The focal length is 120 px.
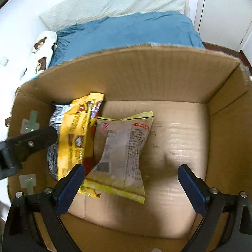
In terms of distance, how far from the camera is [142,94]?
163 mm

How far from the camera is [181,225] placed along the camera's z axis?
12.7cm

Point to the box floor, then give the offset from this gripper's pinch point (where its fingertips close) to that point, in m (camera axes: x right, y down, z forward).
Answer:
[180, 139], offset (0.072, -0.023, 0.032)

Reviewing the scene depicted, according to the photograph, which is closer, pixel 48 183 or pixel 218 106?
pixel 218 106

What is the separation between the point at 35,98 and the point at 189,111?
282 millimetres

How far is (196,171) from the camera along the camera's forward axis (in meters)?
0.14

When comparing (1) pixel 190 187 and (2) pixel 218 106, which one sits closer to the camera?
(1) pixel 190 187

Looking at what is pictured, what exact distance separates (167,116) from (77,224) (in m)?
0.25

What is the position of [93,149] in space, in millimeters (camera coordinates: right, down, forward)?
(-47, 34, 169)

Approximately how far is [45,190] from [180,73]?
156mm

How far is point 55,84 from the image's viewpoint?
149mm

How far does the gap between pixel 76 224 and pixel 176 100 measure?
0.28 meters

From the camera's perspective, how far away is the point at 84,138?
15.4 centimetres

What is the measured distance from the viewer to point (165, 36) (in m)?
0.61

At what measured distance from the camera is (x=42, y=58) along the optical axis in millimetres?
745

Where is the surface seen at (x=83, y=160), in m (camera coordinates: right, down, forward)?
(-0.058, 0.046, 0.151)

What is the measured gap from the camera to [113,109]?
0.19 m

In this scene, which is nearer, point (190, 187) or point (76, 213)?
point (190, 187)
